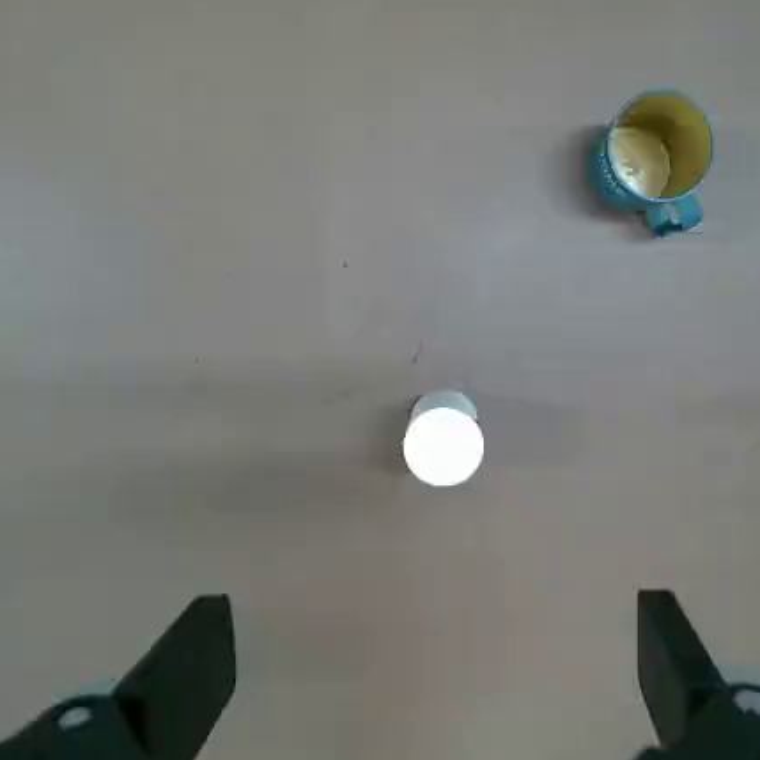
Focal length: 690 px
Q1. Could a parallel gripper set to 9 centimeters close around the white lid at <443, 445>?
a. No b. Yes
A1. b

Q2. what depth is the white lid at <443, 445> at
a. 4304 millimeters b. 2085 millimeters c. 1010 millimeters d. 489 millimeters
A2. d

